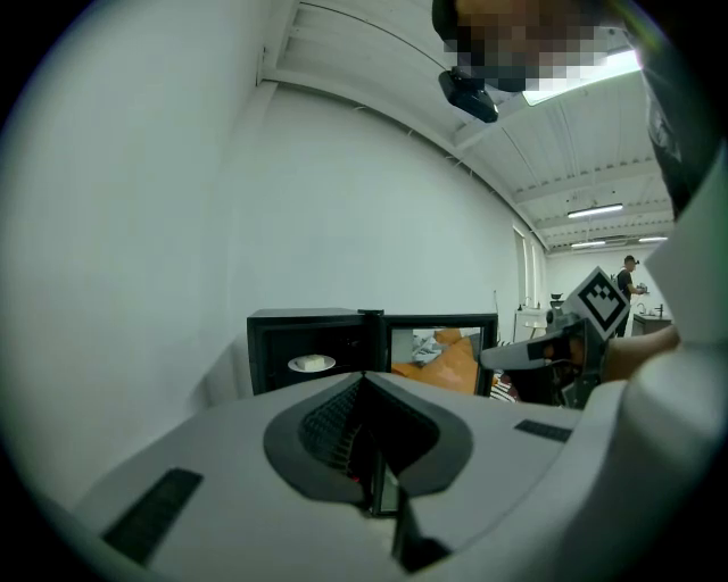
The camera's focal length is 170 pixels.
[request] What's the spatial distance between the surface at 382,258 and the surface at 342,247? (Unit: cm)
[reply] 28.8 centimetres
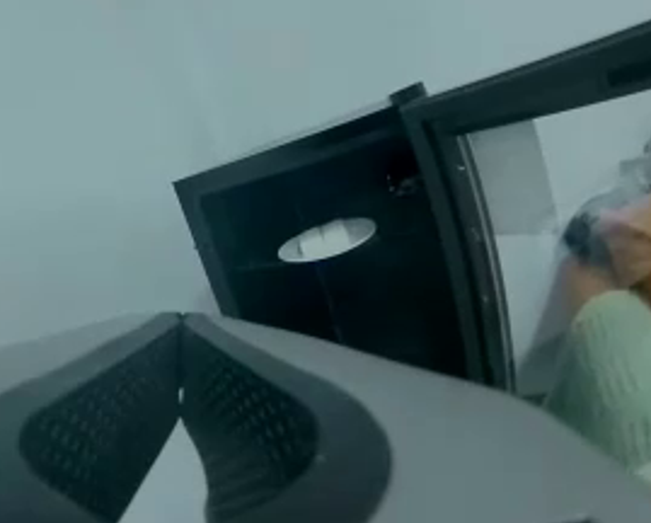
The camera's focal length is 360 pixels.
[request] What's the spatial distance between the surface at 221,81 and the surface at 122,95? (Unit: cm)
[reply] 28.6 centimetres
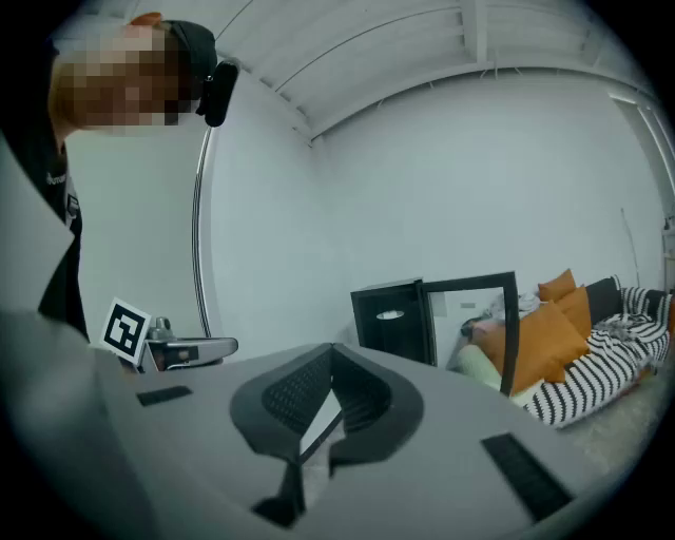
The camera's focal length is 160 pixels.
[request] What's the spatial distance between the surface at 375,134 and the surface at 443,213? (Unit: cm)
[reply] 96.0 centimetres
